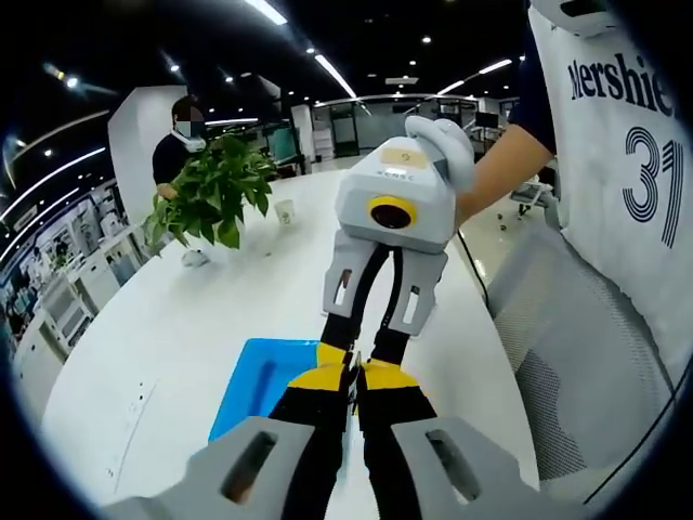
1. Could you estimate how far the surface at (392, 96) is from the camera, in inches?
193.0 inches
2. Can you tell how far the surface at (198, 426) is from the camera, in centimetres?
20.3 centimetres
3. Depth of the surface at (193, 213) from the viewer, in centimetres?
43.4 centimetres
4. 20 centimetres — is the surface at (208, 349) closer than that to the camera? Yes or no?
no
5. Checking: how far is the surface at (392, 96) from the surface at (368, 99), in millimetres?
647 millimetres
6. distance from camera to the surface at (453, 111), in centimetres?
470.7 centimetres
